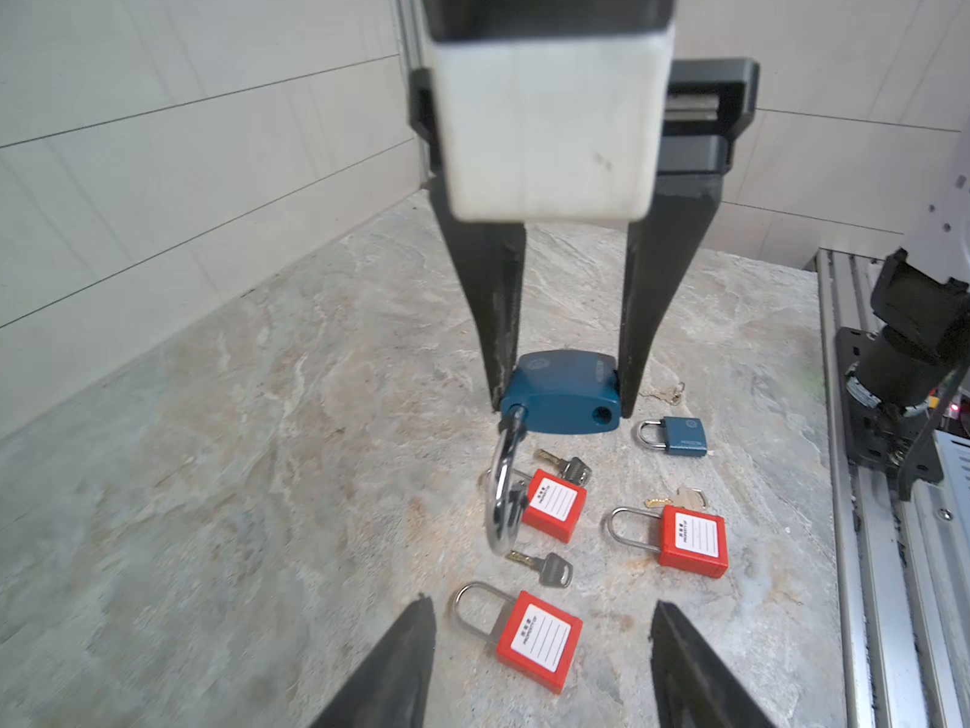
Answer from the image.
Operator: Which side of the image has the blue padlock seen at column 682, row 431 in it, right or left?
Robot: right
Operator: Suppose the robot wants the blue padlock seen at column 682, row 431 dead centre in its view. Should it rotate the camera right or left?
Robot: right
